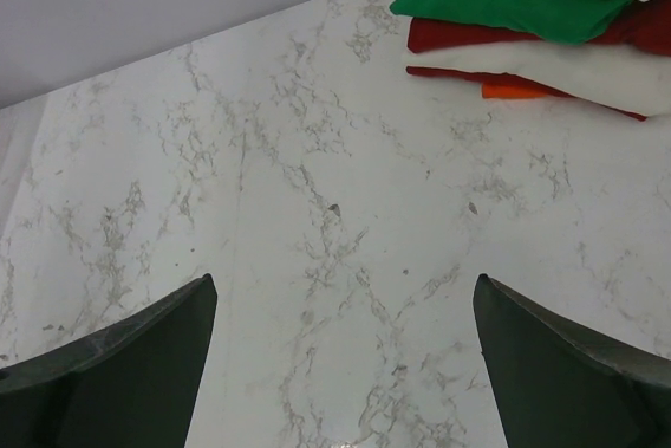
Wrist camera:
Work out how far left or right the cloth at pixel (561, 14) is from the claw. 5.9 in right
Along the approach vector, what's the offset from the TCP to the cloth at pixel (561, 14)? 9.1 in
